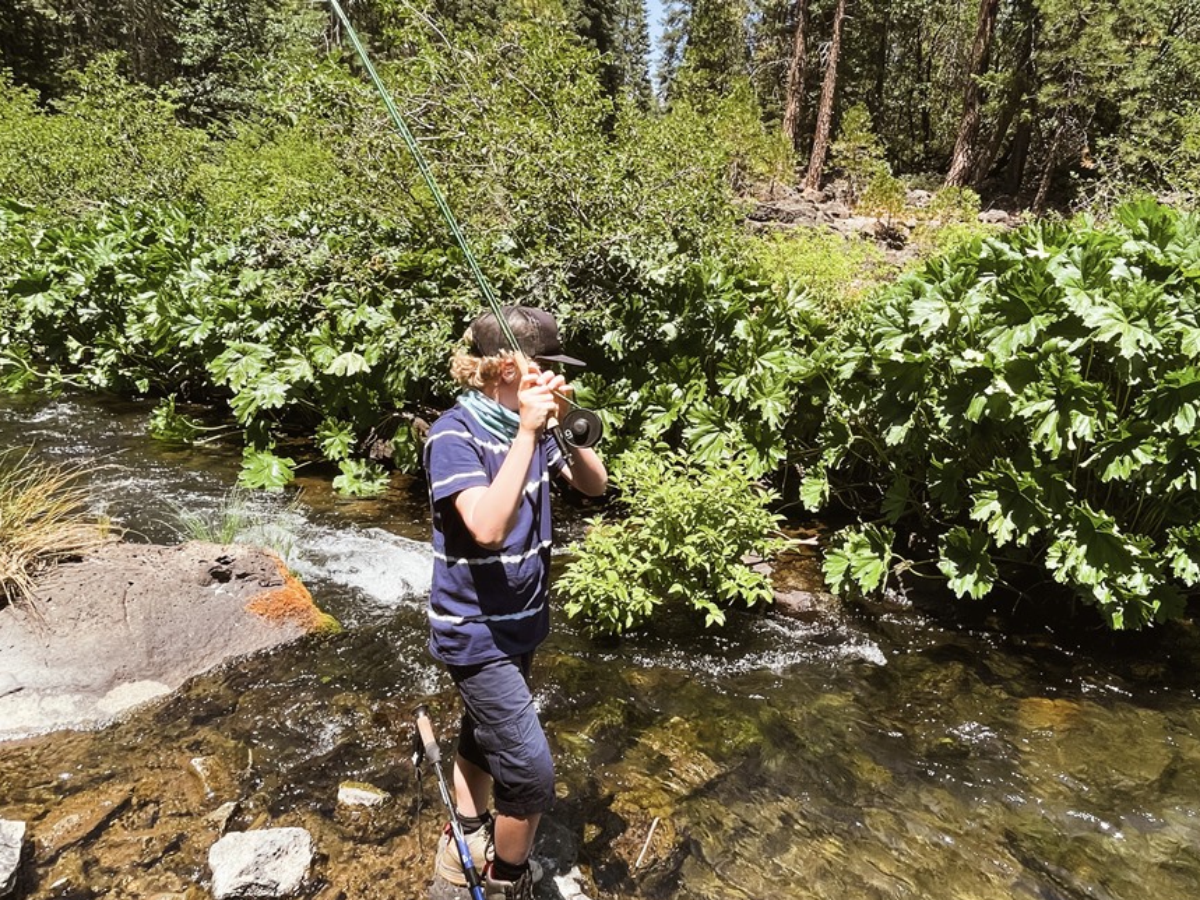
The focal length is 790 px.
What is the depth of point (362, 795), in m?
3.29
